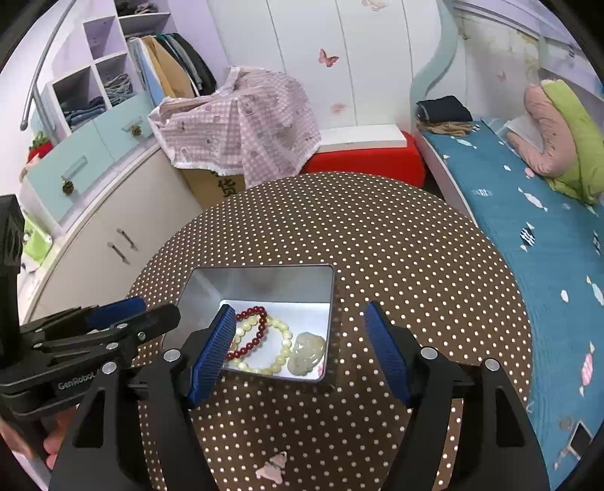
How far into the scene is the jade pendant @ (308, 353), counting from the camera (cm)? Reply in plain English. The distance from the camera to the jade pendant @ (308, 353) is 19.8 cm.
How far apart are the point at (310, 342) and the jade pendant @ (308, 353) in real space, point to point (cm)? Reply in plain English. The actual distance between the point at (310, 342) and the jade pendant @ (308, 353) is close to 1.2 cm.
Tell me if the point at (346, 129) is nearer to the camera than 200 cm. yes
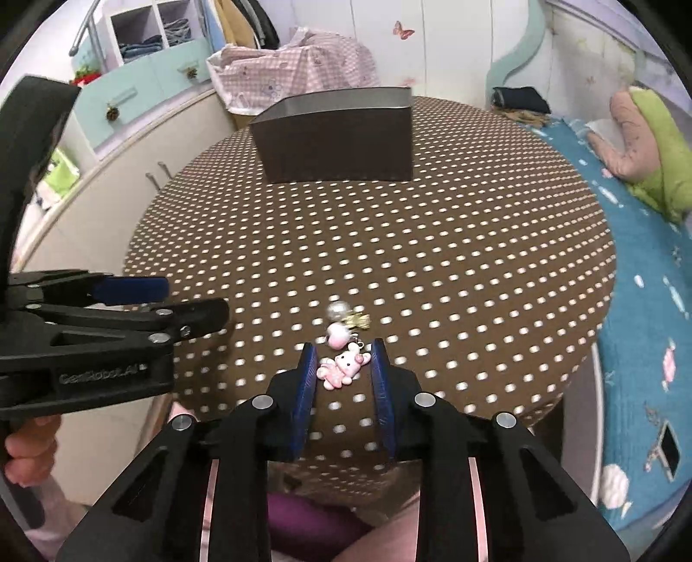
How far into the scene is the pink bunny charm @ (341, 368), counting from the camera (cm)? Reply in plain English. The distance from the camera to the pink bunny charm @ (341, 368) is 12.1 cm.
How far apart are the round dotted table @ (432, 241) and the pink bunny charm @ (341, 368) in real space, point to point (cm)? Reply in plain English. The actual distance between the round dotted table @ (432, 241) and the pink bunny charm @ (341, 368) is close to 10.1 cm.
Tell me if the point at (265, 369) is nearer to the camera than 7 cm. no
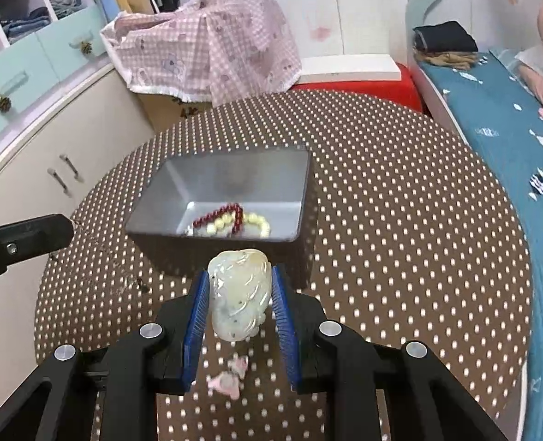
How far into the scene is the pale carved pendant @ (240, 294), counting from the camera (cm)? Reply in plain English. The distance from the camera to the pale carved pendant @ (240, 294) is 11.9 cm.
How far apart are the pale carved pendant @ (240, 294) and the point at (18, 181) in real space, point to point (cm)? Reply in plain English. The actual distance between the pale carved pendant @ (240, 294) and the point at (18, 181) is close to 85.2 cm.
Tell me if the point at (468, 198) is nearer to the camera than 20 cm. no
